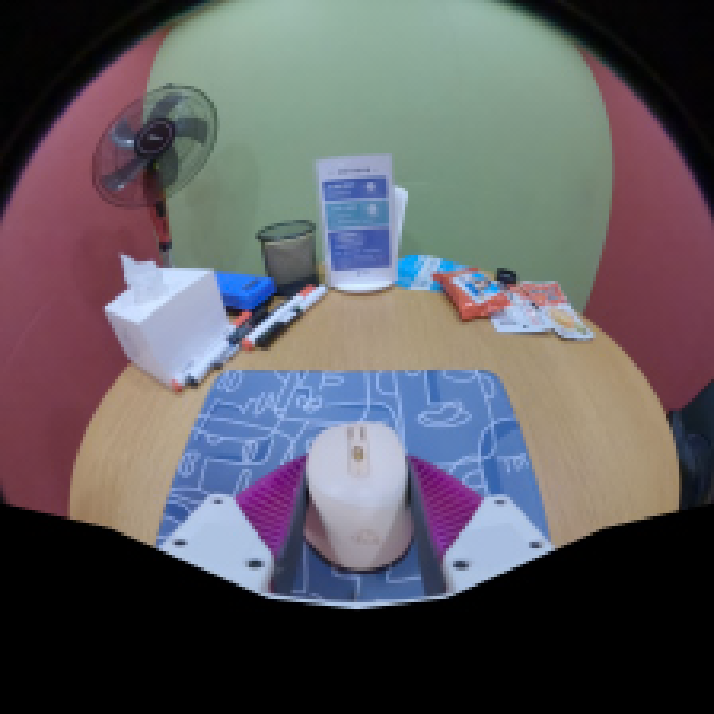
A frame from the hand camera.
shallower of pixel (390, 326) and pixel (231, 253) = pixel (390, 326)
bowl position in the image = bowl not found
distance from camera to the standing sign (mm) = 354
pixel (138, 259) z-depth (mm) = 980
